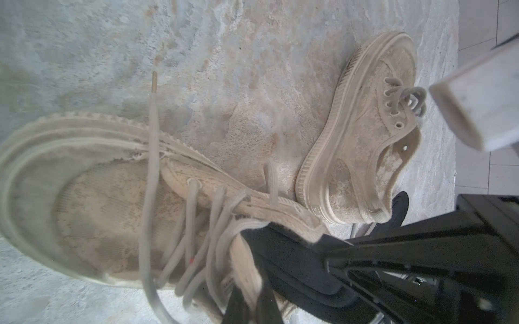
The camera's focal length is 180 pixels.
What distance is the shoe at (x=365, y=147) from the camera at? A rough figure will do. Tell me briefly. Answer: It's 0.20 metres away.
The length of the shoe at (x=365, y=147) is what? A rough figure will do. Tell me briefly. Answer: 0.22 metres end to end.
